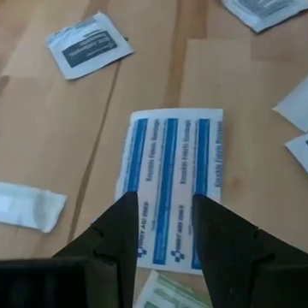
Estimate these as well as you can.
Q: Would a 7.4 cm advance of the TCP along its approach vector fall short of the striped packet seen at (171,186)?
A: Nope
